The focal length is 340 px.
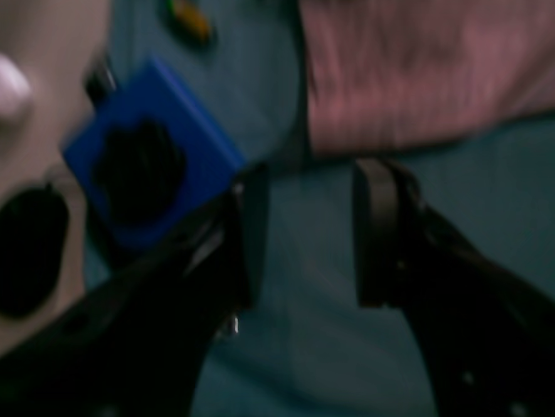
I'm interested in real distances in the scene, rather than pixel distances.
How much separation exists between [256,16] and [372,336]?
257mm

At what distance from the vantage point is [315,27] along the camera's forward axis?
0.252 m

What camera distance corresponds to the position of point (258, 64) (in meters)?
0.270

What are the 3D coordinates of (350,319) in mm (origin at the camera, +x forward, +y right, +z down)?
(211, 47, 71)

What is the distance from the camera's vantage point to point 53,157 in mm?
345

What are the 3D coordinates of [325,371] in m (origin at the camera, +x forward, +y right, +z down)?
(0.211, 0.031, 0.103)

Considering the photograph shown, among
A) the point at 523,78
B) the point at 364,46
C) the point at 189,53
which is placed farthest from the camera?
the point at 189,53

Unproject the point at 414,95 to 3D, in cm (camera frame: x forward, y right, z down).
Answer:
(21.3, 9.0, -7.3)

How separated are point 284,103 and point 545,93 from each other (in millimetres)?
169

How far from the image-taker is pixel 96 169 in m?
0.229

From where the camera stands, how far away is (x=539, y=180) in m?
0.179

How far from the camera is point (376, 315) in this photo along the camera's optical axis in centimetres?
20.5

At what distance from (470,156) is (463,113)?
27 mm

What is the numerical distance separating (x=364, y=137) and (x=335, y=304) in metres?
0.111

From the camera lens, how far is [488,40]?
200mm

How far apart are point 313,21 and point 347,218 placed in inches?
5.91

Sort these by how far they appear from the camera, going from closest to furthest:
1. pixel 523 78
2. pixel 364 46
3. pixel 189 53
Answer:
pixel 523 78 < pixel 364 46 < pixel 189 53

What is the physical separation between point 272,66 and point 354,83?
0.224ft

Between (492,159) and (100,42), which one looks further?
(100,42)

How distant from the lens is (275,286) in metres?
0.235

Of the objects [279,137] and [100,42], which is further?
[100,42]

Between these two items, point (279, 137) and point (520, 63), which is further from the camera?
point (279, 137)

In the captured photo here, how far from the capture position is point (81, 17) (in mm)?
366
